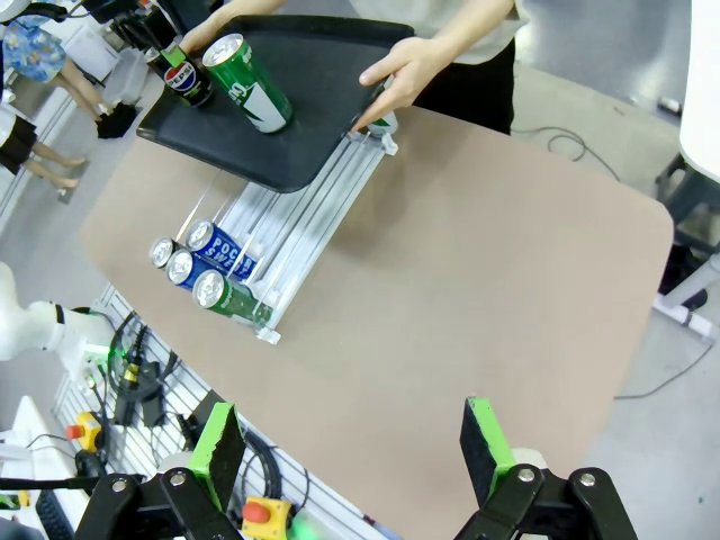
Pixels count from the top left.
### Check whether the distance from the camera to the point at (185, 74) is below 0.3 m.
no

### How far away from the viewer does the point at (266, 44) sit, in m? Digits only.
0.573

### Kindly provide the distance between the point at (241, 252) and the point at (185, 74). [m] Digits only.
0.284

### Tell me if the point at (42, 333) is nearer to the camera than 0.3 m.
no

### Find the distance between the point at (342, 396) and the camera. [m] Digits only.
0.562

